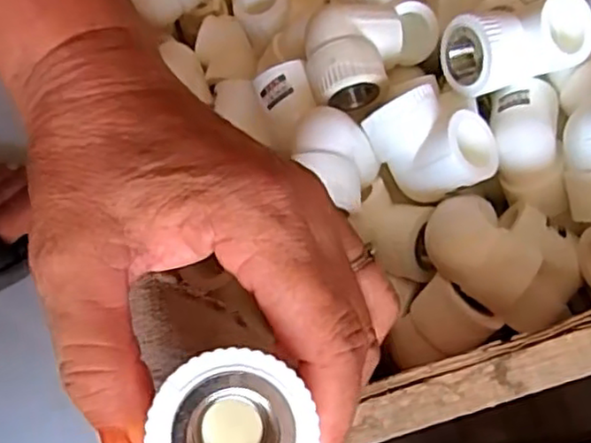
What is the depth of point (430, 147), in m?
0.324
